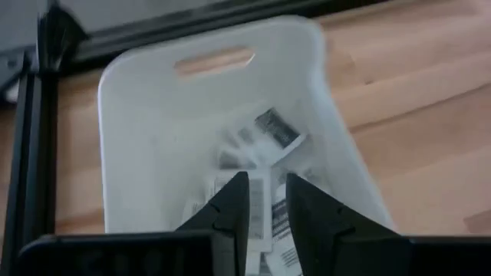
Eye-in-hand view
- Would turning the camera right swing it toward or away from the white tray near (x=166, y=112)?
= away from
- If this photo were rotated 90 degrees counterclockwise, would the white tray near (x=166, y=112) end up nearer the top or bottom?
= bottom
